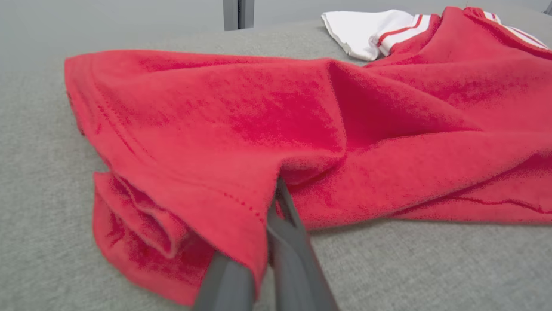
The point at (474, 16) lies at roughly 30.5 centimetres from the camera.
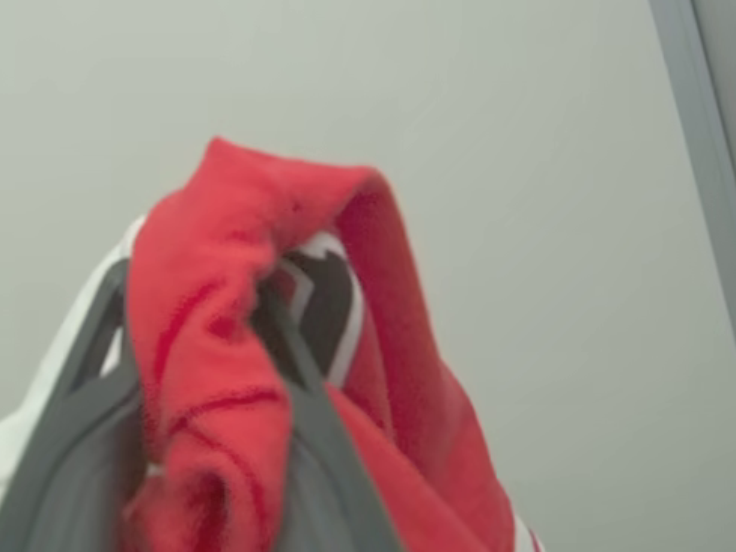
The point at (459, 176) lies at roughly 53.4 centimetres from the camera.
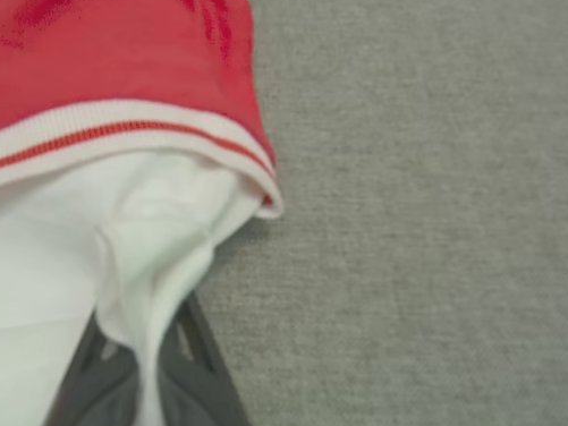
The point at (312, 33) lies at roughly 17.6 centimetres from the camera.
